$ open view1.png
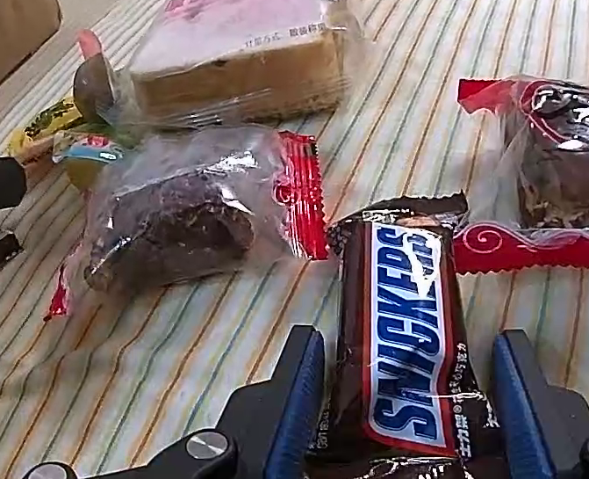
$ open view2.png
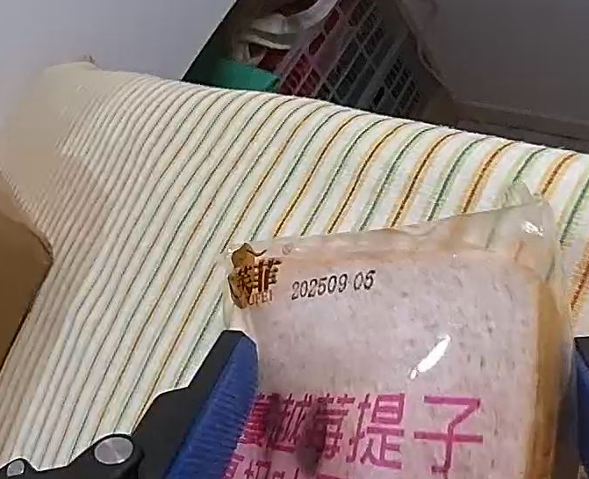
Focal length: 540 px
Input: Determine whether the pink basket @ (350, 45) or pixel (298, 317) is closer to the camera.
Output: pixel (298, 317)
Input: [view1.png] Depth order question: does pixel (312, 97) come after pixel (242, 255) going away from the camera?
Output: yes
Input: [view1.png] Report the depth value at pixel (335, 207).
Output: around 0.166 meters
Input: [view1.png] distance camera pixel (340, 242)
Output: around 0.144 meters
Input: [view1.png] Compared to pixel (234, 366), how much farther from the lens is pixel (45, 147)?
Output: around 0.073 meters
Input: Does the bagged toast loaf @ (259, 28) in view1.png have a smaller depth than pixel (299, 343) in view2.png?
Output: no
